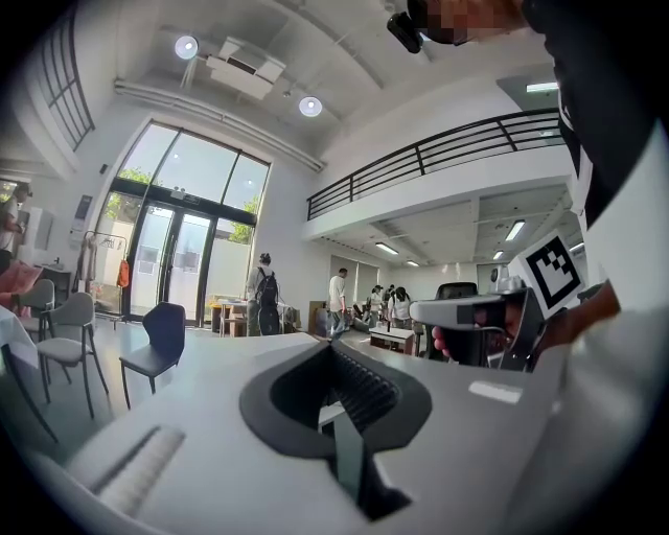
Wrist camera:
Guess how far point [263, 165] is from the lens.
400 centimeters.
Tell me the distance between the camera and point [326, 245].
516 centimeters.
What is the true 3D distance from point [326, 245] to point [244, 171]?
328 centimeters.
Distance of point [256, 187] from the lens?
385 centimeters.
Camera distance of point [406, 242]?
466 centimeters.
Please compare point [244, 171] and point [217, 320] and say which is nearer to the camera.
Point [217, 320].
Give me the depth of point [393, 265].
702 centimeters.
